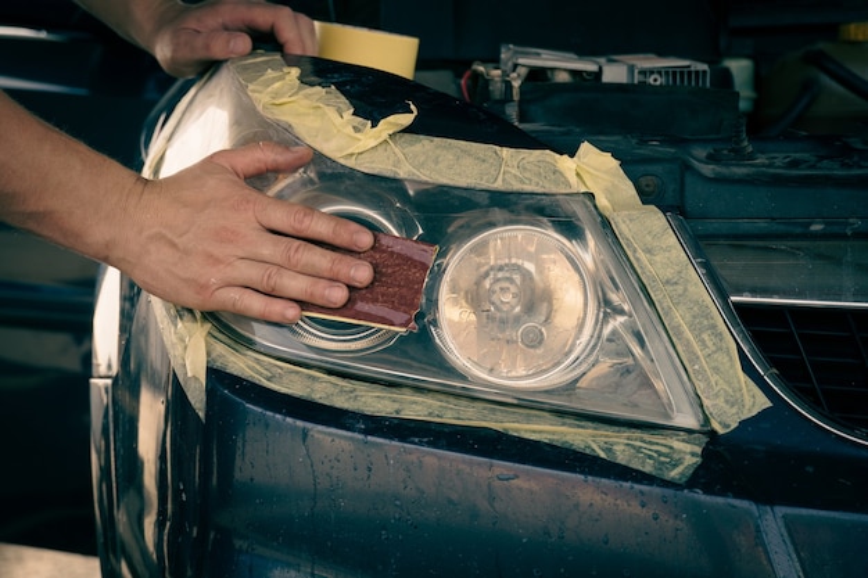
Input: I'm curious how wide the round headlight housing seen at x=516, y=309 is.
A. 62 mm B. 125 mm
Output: B
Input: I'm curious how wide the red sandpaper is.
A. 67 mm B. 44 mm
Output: A
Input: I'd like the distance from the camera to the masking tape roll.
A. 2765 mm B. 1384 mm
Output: B
